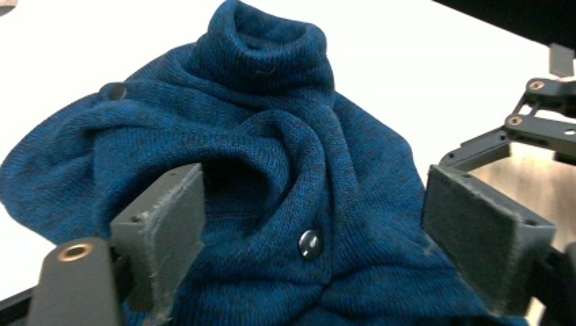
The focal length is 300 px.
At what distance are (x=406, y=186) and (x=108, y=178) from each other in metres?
0.144

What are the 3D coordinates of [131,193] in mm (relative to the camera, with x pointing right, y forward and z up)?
(-58, 108, -11)

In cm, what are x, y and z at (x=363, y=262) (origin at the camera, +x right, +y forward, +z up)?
(2.9, 11.5, -3.9)

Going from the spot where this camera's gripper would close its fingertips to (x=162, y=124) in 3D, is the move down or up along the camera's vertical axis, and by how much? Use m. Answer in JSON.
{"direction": "up", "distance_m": 0.024}

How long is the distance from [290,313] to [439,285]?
0.059 m

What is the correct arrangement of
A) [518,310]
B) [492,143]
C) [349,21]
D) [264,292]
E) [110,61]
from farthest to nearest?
[349,21] → [110,61] → [492,143] → [264,292] → [518,310]

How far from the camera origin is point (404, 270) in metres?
0.115

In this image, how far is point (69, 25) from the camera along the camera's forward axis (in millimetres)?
225

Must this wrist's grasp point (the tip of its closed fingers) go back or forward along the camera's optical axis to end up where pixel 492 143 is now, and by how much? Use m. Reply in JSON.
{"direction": "forward", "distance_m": 0.054}

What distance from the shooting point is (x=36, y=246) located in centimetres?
14.6

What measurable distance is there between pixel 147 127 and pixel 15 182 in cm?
5.8

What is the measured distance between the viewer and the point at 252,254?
9.8 cm

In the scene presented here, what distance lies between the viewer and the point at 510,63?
266mm

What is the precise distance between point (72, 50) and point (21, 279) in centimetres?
15.8

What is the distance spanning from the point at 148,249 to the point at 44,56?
22.2cm

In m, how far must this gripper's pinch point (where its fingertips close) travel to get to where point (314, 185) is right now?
0.003

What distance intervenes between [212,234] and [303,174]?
0.042 metres

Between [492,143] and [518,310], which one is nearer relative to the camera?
[518,310]

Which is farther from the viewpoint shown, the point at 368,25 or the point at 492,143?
the point at 368,25

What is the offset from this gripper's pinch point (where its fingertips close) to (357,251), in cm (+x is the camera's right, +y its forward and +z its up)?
(1.8, 0.2, -2.7)

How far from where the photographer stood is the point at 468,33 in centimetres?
28.1

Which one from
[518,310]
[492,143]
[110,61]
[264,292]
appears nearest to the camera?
[518,310]

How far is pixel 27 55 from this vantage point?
0.676ft

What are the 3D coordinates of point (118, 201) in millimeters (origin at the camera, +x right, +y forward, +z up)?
(-61, 106, -14)

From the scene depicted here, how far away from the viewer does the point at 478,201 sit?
7.4cm

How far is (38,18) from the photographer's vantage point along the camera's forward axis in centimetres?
22.5

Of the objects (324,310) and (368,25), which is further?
(368,25)
